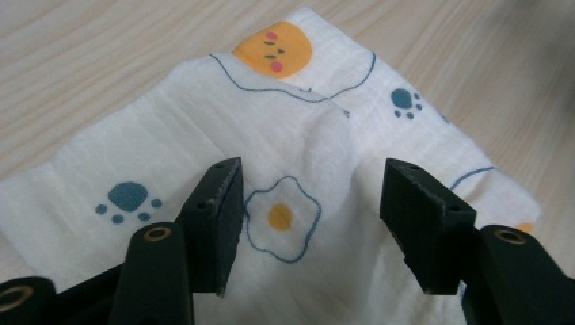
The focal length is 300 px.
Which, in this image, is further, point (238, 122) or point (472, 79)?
point (472, 79)

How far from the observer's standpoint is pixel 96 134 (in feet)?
0.32

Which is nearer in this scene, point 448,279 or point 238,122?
point 448,279

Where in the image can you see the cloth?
[299, 150]

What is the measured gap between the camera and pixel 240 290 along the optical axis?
0.291ft

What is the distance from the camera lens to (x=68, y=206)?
0.296ft

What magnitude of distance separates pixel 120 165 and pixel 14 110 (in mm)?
56

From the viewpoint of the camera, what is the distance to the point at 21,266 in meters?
0.09

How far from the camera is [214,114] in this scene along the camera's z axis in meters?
0.11

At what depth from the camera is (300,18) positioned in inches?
5.57

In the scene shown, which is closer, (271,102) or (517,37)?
(271,102)

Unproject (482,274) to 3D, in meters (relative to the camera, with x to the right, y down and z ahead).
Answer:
(0.040, 0.023, 0.060)

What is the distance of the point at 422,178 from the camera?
3.20 inches

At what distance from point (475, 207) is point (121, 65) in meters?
0.15

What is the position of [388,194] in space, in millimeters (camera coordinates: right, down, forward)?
(31, 10, 90)

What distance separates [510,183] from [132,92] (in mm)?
162

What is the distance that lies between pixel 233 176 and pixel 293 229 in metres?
0.03

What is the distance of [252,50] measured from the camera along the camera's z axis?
0.13 m
